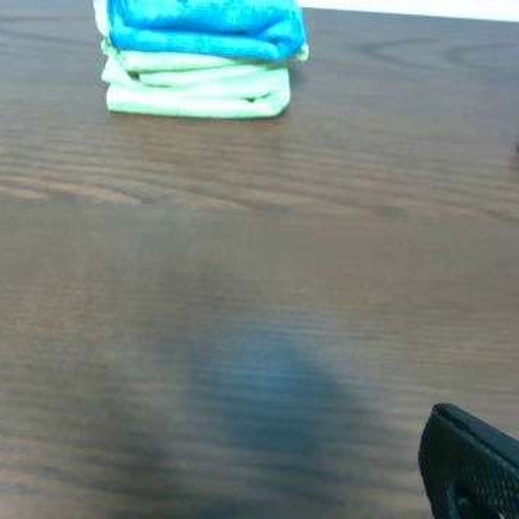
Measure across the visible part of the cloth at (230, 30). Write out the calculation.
Actual span ≈ 15.4 cm
Endpoints: (101, 30), (303, 30)
Apparent span = 303 − 101 = 202 px
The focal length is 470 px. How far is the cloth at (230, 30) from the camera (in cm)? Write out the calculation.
Distance from the camera = focal length × actual span / apparent span = 470 × 15.4 / 202 = 35.8 cm
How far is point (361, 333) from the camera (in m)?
0.25
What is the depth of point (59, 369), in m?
0.23
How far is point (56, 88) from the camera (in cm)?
39.9
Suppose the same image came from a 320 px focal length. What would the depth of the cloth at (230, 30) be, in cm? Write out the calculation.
Distance from the camera = focal length × actual span / apparent span = 320 × 15.4 / 202 = 24.4 cm
